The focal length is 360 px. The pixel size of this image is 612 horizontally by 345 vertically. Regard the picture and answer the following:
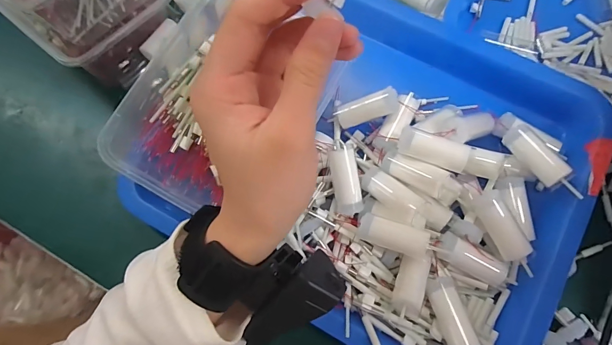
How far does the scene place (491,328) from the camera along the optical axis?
0.258m

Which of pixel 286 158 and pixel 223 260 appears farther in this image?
pixel 223 260

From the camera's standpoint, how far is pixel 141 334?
8.07 inches

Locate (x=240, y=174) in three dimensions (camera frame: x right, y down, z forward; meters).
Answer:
(-0.030, 0.001, 0.168)

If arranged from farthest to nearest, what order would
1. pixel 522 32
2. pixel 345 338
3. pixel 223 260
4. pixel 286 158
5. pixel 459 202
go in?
pixel 522 32 → pixel 459 202 → pixel 345 338 → pixel 223 260 → pixel 286 158

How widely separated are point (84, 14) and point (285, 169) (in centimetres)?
25.4

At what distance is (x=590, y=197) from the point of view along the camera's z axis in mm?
262

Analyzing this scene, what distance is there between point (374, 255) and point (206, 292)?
134 millimetres

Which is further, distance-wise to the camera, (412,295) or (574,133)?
(574,133)

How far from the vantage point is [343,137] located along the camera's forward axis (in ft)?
1.017

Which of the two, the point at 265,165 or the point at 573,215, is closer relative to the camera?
the point at 265,165

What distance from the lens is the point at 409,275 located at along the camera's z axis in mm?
251

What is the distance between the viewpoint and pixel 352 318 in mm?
251

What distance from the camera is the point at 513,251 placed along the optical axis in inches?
9.86

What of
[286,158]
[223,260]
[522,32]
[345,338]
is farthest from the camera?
[522,32]

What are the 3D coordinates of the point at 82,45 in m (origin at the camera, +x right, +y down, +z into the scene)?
(-0.191, -0.109, 0.309)

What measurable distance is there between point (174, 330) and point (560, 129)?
1.082ft

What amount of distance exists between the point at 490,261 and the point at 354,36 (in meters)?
0.189

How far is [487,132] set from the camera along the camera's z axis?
0.295 meters

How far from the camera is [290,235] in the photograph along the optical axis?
10.62 inches

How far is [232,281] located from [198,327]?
0.032 meters

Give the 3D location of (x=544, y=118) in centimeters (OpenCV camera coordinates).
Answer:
(20.7, -4.7, 31.3)

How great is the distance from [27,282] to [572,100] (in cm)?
110.5
